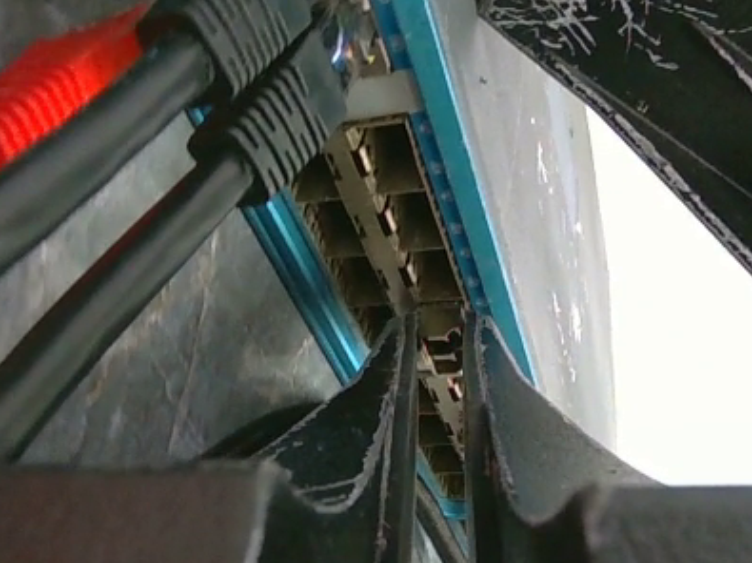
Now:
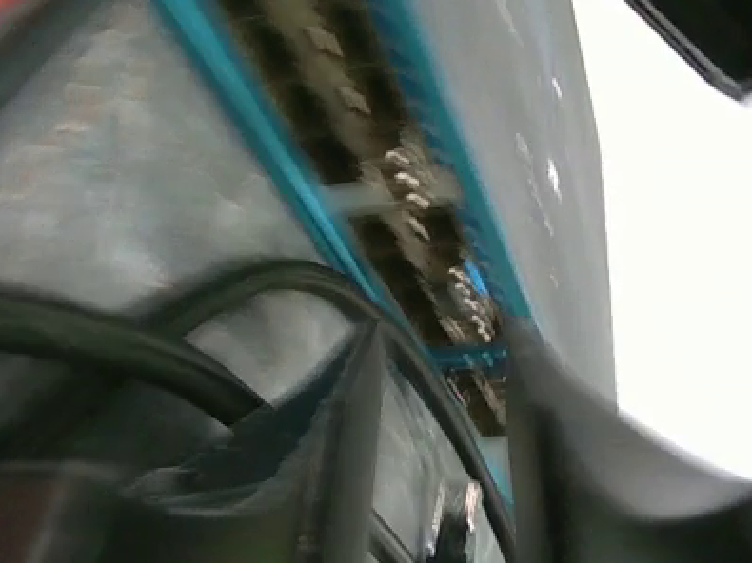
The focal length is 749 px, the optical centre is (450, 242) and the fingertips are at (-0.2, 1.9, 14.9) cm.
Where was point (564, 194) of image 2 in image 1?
[583, 336]
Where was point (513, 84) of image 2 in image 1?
[548, 243]
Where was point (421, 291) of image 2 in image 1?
[452, 452]
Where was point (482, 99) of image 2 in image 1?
[528, 275]
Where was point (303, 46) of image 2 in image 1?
[373, 226]
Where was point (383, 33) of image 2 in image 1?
[452, 220]
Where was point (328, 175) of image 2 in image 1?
[374, 339]
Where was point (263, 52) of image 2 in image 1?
[331, 228]
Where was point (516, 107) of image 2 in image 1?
[551, 264]
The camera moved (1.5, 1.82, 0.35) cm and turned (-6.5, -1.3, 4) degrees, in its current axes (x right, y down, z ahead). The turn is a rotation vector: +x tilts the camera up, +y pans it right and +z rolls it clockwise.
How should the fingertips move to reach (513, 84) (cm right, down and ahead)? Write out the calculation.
Same point in image 1: (548, 243)
Lens distortion: small
Corrected for the turn = (548, 243) rotated by (6.5, 1.3, -4) degrees = (563, 150)
Parallax in y = 150 - 84 = 66 px
Pixels from centre = 150 - 242 = -92 px
Depth = (focal length * move down - pixels from centre * move ahead) / parallax = (749 * 1.82 - (-92) * 0.35) / 66 = (1363.18 - (-32.2)) / 66 = 1395.38 / 66 = 21.1 cm
Right of the camera = (x - centre x) * depth / focal length = (513 - 450) * 21.1 / 749 = 1.8 cm
Down from the camera = (y - centre y) * depth / focal length = (84 - 242) * 21.1 / 749 = -4.5 cm
From the fingertips = (right, down, depth) - fingertips = (1.8, -4.5, 21.1) - (-0.2, 1.9, 14.9) = (2.0, -6.4, 6.2) cm
If I closed now, would that point be between the fingertips? no
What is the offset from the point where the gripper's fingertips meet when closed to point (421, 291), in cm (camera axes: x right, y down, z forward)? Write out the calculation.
Same point in image 1: (452, 452)
Lens distortion: small
Corrected for the turn = (452, 452) rotated by (6.5, 1.3, -4) degrees = (480, 362)
Parallax in y = 362 - 291 = 71 px
Pixels from centre = 362 - 242 = 120 px
Depth = (focal length * move down - pixels from centre * move ahead) / parallax = (749 * 1.82 - 120 * 0.35) / 71 = (1363.18 - 42) / 71 = 1321.18 / 71 = 18.6 cm
Right of the camera = (x - centre x) * depth / focal length = (421 - 450) * 18.6 / 749 = -0.7 cm
Down from the camera = (y - centre y) * depth / focal length = (291 - 242) * 18.6 / 749 = 1.2 cm
From the fingertips = (right, down, depth) - fingertips = (-0.7, 1.2, 18.6) - (-0.2, 1.9, 14.9) = (-0.5, -0.7, 3.7) cm
If I closed now, would that point be between the fingertips? no
